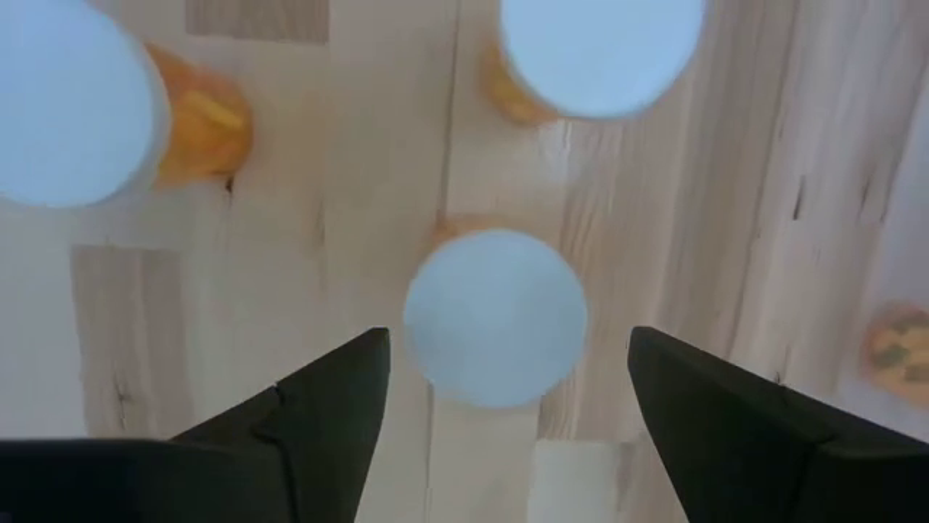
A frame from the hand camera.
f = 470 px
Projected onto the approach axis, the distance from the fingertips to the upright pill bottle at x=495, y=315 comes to 7 mm.
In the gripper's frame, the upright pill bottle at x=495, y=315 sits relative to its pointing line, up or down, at 4 mm up.
